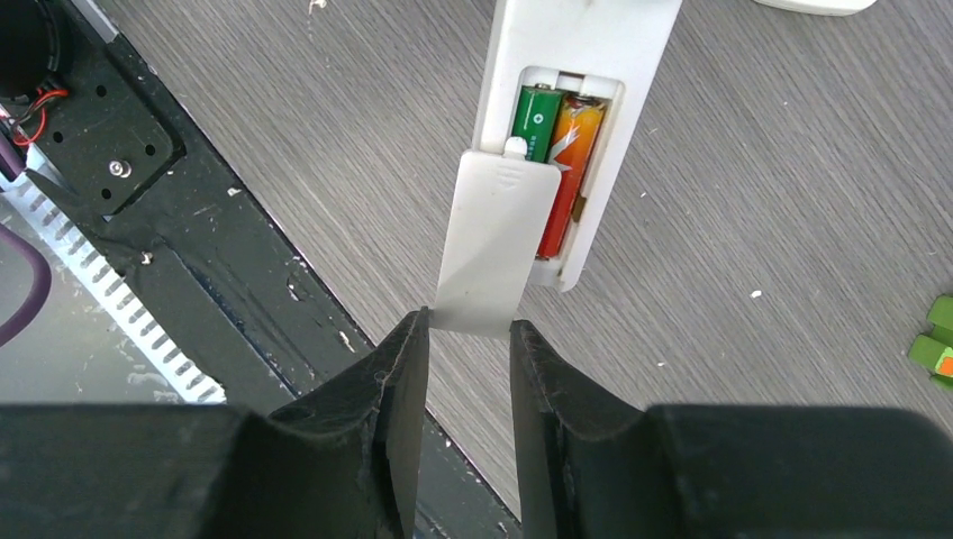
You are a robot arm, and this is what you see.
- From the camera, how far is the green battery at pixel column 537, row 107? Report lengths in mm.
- approx. 111 mm
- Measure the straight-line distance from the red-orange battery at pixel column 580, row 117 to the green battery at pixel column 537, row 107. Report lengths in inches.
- approx. 0.4 in
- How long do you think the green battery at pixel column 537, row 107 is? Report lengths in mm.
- approx. 15 mm
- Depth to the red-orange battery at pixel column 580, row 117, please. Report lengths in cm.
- approx. 11.3 cm
